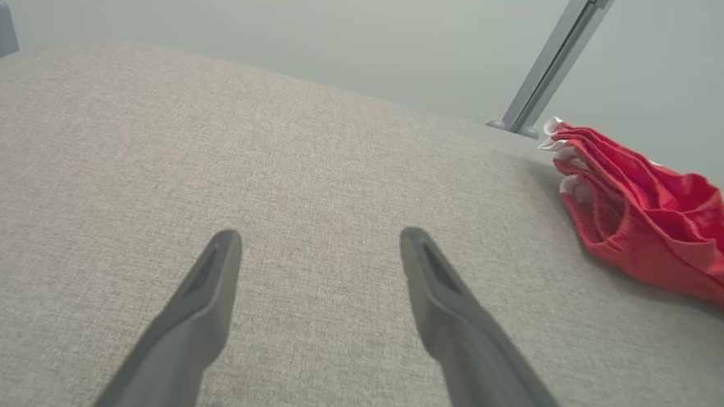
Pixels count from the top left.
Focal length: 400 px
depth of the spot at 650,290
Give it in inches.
Somewhere near 10.6 inches.
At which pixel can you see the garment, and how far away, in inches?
672,235, 9.8 inches
